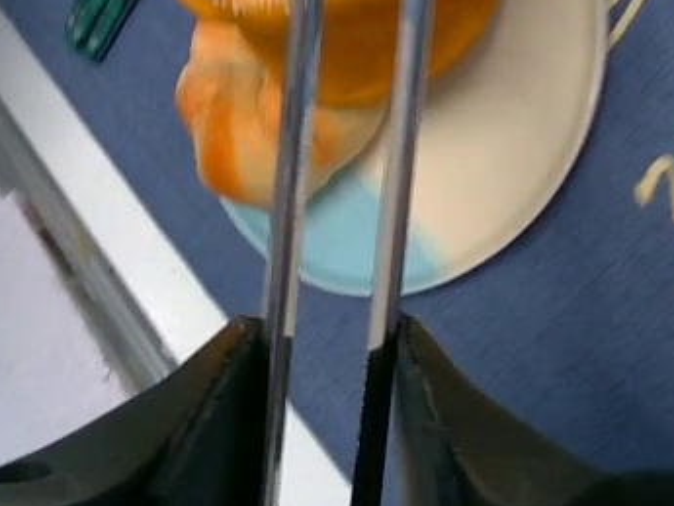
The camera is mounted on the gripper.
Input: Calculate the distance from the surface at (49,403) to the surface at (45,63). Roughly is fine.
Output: Roughly 0.22 m
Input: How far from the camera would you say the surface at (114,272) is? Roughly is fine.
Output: Roughly 0.46 m
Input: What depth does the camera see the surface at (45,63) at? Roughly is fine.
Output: Roughly 0.49 m
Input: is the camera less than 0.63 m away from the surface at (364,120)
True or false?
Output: True
